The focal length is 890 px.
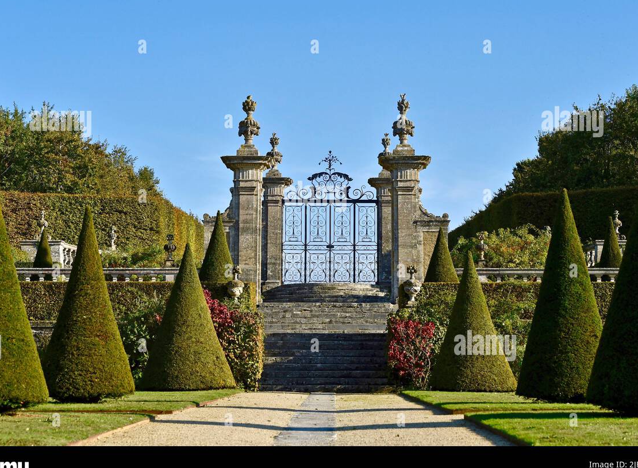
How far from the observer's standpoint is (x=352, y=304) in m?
26.3

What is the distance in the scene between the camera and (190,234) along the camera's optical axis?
141 feet

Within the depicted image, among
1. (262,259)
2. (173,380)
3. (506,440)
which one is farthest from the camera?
(262,259)

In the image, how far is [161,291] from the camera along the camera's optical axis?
23457 mm

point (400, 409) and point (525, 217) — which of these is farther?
point (525, 217)

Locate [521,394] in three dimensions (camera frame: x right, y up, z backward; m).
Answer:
(3.22, -2.55, -14.14)

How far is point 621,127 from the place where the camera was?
43656 mm

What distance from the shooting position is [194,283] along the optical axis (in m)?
17.8

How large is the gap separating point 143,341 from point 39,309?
480 centimetres

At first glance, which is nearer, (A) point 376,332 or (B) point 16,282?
(B) point 16,282

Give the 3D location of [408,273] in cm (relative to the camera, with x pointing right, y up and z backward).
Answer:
(260, -115, -2582)

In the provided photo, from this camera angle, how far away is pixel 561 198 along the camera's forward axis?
47.5ft

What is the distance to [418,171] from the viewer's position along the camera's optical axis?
2682 cm

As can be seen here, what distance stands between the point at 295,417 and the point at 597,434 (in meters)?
4.98

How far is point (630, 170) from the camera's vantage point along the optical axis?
139 ft

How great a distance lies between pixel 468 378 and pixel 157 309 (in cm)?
800

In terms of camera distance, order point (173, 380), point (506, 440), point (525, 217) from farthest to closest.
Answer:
1. point (525, 217)
2. point (173, 380)
3. point (506, 440)

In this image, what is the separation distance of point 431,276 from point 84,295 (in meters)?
12.2

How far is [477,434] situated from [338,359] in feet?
38.3

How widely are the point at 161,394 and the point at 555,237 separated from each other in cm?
739

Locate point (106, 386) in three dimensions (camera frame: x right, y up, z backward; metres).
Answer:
(-3.21, -2.31, -13.43)

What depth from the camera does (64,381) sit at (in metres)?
13.3

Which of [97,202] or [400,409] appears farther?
[97,202]
